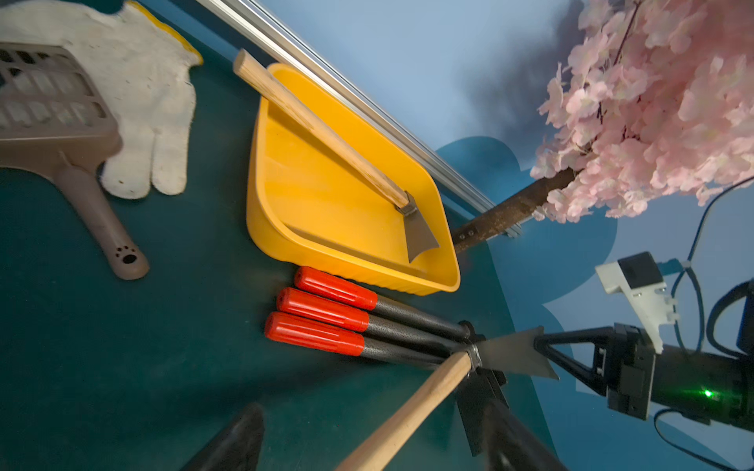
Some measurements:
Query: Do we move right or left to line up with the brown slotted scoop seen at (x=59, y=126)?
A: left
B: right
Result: A
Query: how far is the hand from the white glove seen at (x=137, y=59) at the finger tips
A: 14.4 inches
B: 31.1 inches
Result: A
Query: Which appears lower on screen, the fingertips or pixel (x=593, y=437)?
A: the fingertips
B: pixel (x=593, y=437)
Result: B
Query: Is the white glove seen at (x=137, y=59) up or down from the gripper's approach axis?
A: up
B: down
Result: A
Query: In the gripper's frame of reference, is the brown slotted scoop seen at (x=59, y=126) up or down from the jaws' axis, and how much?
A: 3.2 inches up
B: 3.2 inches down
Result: A
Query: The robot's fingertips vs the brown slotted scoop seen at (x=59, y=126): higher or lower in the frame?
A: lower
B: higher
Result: A
